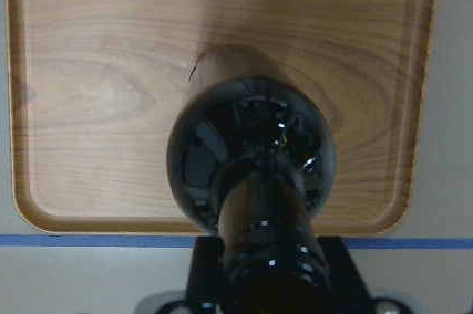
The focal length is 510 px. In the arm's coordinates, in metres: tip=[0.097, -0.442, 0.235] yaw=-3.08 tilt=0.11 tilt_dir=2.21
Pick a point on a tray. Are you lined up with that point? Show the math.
Tray: pixel (112, 17)
Where the gripper would land: (267, 268)
Error right in the image ≈ -0.081 m
Error up in the image ≈ 0.063 m
Image right, in the arm's axes = (cos(yaw), sin(yaw)) = (cos(-3.08), sin(-3.08)) = (-0.998, -0.062)
Image up, in the arm's axes = (-sin(yaw), cos(yaw)) = (0.062, -0.998)
Move = error right · image right + error up · image up = -0.081 · (-0.998, -0.062) + 0.063 · (0.062, -0.998) = (0.085, -0.058) m
New position = tip + move = (0.097, -0.442) + (0.085, -0.058) = (0.182, -0.500) m
Distance to move = √(0.085² + (-0.058)²) = 0.103 m
Lined up (within 0.02 m)? 0.103 ≥ 0.02, so no
